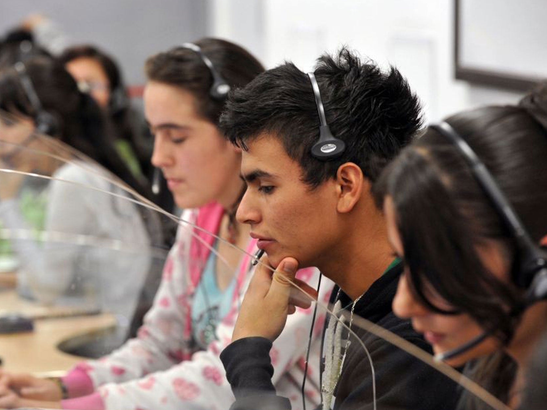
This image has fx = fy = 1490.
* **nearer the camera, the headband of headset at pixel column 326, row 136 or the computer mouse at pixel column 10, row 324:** The headband of headset.
